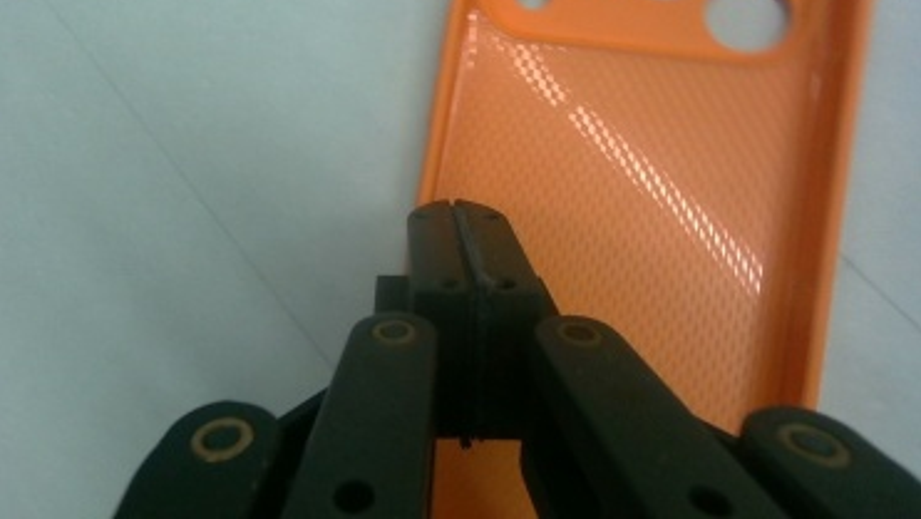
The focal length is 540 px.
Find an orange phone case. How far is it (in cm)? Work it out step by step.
Pixel: (651, 142)
Edges: (434, 127), (842, 182)
Size in pixels = √((842 - 434)² + (182 - 127)²) = 412 px
Real size ≈ 8.1 cm
Distance = focal length × real size / size in pixels = 540 × 8.1 / 412 = 10.6 cm
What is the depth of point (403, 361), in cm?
6.4
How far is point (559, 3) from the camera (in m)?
0.118
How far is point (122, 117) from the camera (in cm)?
13.3
